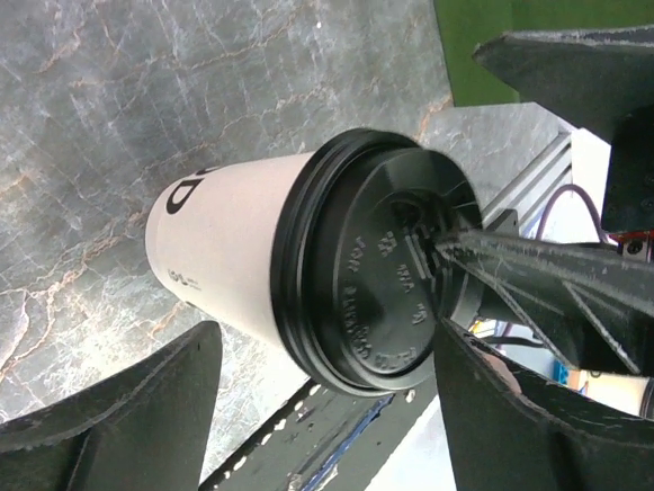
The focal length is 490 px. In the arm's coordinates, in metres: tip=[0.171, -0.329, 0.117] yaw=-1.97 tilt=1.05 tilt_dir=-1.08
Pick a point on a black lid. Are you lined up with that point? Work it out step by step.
Black lid: pixel (365, 284)
Where the gripper would land if it went straight down: (325, 332)
Gap right in the image ≈ 0.003 m
Gap up in the image ≈ 0.015 m
Image right, in the arm's axes = (cos(yaw), sin(yaw)) = (cos(-1.97), sin(-1.97)) = (-0.389, -0.921)
Image up, in the arm's axes = (-sin(yaw), cos(yaw)) = (0.921, -0.389)
Move = gap right * image right + gap up * image up = 0.003 * (-0.389, -0.921) + 0.015 * (0.921, -0.389) = (0.013, -0.009) m
New position = tip + move = (0.171, -0.329) + (0.013, -0.009) = (0.184, -0.338) m
Length of the move = sqrt(0.013^2 + (-0.009)^2) = 0.016 m
Lined up (within 0.02 m)? 0.016 < 0.02, so yes
